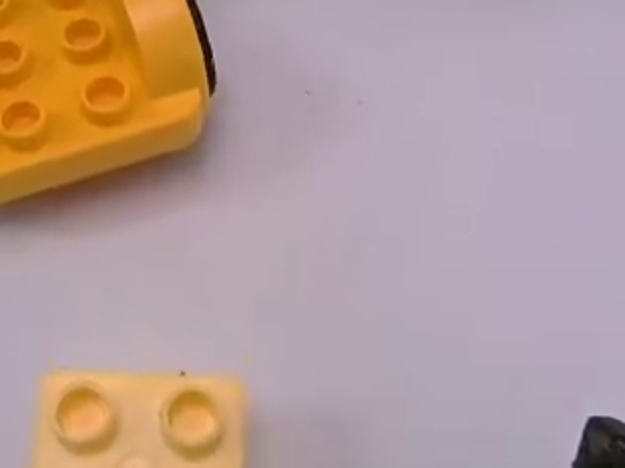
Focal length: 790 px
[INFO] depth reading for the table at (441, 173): 172 millimeters
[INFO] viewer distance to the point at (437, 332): 154 millimeters
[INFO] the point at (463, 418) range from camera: 146 millimeters
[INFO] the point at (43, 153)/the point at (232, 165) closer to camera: The point at (43, 153)
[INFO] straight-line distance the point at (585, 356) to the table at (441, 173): 45 millimeters
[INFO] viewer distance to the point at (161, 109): 146 millimeters
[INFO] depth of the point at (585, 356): 155 millimeters
